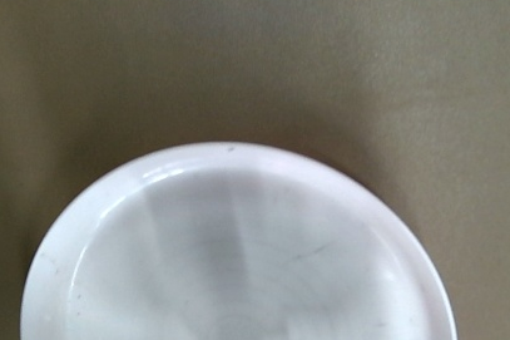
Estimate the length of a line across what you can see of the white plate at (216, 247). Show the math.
Physical span ~ 17.7 cm
Edges: (23, 304), (449, 308)
Span in the image = sqrt((449 - 23)**2 + (308 - 304)**2) = 426 px
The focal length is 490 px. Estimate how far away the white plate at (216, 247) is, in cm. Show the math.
Distance = focal length * physical span / span in the image = 490 * 17.7 / 426 = 20.4 cm
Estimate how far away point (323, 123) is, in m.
0.19
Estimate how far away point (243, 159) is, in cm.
18.7
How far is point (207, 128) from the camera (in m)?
0.20
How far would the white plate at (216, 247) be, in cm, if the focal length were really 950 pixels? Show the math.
Distance = focal length * physical span / span in the image = 950 * 17.7 / 426 = 39.5 cm
